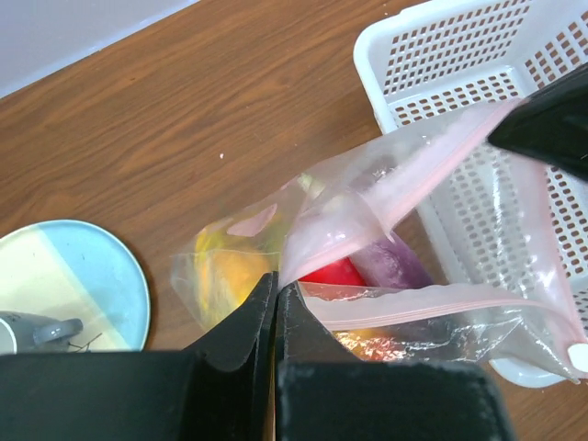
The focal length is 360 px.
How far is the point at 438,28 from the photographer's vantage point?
36.1cm

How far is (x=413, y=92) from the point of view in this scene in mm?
431

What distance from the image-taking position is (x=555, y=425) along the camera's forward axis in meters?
0.36

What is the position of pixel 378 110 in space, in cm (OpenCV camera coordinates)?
(7.1, -10.2, 32.2)

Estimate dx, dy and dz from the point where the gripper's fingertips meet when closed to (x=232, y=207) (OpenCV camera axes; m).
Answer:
(-0.069, -0.043, 0.262)

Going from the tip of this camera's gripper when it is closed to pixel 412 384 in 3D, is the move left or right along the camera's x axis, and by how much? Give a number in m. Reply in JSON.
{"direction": "right", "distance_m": 0.019}

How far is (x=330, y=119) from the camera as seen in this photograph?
434 mm

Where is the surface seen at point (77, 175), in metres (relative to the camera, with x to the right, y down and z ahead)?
(-0.261, -0.057, 0.416)

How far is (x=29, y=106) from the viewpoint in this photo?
433 millimetres

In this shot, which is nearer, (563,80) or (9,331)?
(563,80)

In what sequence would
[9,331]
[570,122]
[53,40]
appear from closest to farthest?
[570,122] → [9,331] → [53,40]

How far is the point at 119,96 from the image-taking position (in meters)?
0.44

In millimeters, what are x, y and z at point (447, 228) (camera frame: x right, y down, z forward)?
(119, 4, 288)

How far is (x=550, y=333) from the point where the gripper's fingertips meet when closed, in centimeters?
15.1

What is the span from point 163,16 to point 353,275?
43.0cm

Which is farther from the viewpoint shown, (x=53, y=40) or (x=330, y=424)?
(x=53, y=40)

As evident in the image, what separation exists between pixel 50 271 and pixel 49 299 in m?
0.03

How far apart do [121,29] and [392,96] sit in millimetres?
351

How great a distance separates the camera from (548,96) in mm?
146

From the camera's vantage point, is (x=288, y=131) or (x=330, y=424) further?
(x=288, y=131)

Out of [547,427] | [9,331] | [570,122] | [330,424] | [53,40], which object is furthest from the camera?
[53,40]

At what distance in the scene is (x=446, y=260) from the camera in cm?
29.2

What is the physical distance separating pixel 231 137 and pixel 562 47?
386 millimetres

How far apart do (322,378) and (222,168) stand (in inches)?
15.95

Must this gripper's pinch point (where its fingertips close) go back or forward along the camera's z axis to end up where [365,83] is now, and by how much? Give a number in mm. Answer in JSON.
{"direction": "forward", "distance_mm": 181}

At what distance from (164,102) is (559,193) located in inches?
18.99

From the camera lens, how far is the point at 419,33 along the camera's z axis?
35.7cm
